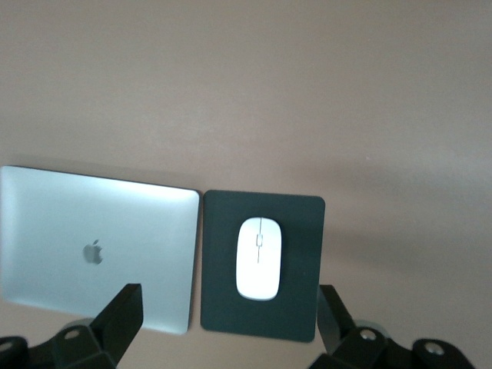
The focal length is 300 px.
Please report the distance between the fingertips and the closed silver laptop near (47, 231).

It measures 0.390 meters.

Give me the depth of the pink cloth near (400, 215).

This image doesn't seem to have a pink cloth in it.

